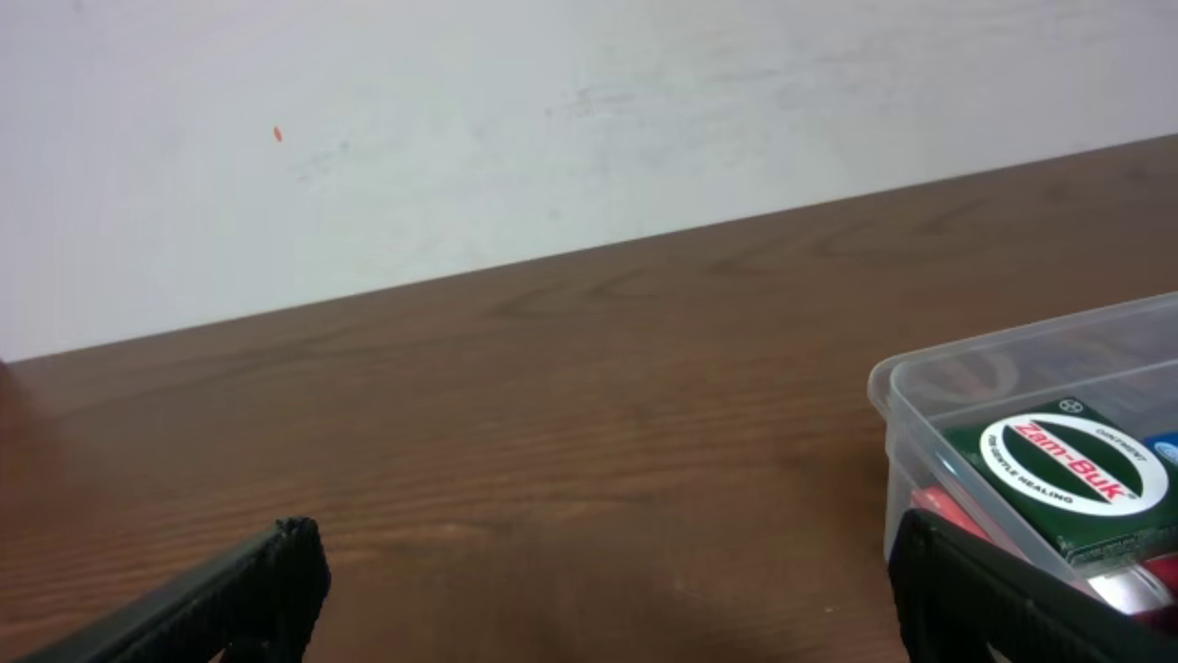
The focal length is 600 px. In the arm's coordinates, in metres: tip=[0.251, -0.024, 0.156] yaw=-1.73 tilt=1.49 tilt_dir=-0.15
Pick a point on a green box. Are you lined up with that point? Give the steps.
Green box: at (1086, 481)
Going straight down, the gripper lands: below the picture
Gap right in the picture ~ 0.166 m
Gap up in the picture ~ 0.090 m
Picture right, in the arm's axes = (cos(yaw), sin(yaw)) = (cos(-1.73), sin(-1.73)) = (-0.159, -0.987)
Picture up, in the arm's axes = (-sin(yaw), cos(yaw)) = (0.987, -0.159)
Move = gap right * picture right + gap up * picture up = 0.166 * (-0.159, -0.987) + 0.090 * (0.987, -0.159) = (0.062, -0.178) m
New position = tip + move = (0.251, -0.024) + (0.062, -0.178) = (0.313, -0.202) m
Distance to move = sqrt(0.062**2 + (-0.178)**2) = 0.188 m
Lined up (within 0.02 m)? 0.188 >= 0.02, so no
